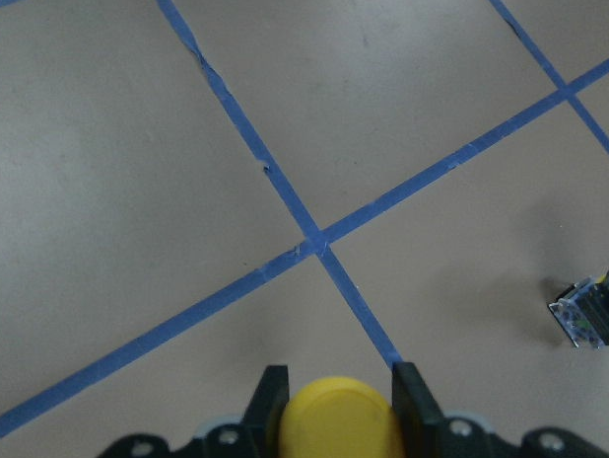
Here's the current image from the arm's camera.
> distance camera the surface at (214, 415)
9.7 in
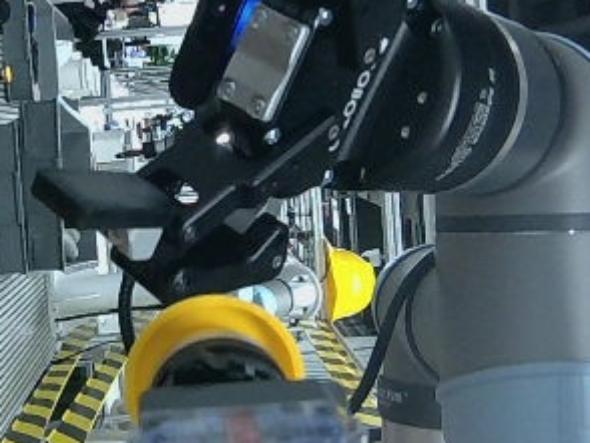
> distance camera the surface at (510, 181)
15.0 in
